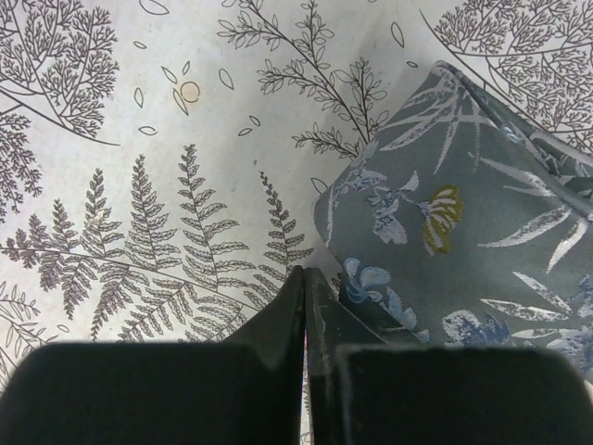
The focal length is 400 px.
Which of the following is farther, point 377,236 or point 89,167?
point 89,167

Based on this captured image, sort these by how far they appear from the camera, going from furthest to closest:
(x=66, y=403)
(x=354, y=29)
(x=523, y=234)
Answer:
1. (x=354, y=29)
2. (x=523, y=234)
3. (x=66, y=403)

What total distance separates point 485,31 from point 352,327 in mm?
115

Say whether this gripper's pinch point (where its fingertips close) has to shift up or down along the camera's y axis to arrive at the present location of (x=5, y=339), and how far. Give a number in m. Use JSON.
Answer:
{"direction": "down", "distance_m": 0.029}

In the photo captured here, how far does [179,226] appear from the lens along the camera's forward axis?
0.15 meters

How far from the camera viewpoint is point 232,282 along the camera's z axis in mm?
156

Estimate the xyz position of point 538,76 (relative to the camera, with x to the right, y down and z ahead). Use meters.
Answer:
(0.085, -0.051, 0.137)

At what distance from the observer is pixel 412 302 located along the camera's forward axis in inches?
4.32

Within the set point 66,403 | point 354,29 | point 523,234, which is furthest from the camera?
point 354,29

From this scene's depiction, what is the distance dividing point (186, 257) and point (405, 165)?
0.301ft

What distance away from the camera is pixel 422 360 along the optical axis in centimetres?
3.2

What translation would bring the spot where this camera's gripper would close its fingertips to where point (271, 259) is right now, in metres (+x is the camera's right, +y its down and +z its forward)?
(-0.013, -0.006, 0.005)

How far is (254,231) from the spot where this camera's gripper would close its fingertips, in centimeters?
2.6

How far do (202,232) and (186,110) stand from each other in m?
0.04

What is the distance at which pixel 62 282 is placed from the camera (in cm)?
16.2

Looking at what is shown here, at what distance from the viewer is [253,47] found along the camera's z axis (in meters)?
0.14

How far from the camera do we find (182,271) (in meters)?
0.16

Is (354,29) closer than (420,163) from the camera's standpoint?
No

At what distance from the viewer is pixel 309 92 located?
14.4 centimetres

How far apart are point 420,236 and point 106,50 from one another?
0.425 ft

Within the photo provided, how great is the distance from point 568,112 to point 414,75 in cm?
5.6

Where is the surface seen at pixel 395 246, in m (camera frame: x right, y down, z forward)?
(0.027, 0.007, 0.109)

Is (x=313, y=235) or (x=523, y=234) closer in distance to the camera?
(x=523, y=234)

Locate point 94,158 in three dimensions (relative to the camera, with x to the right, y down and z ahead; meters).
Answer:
(-0.077, -0.024, 0.154)

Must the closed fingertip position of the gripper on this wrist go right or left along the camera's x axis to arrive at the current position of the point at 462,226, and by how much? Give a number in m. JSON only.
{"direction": "right", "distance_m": 0.038}

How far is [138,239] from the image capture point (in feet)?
0.52

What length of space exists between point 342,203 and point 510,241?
4.6 centimetres
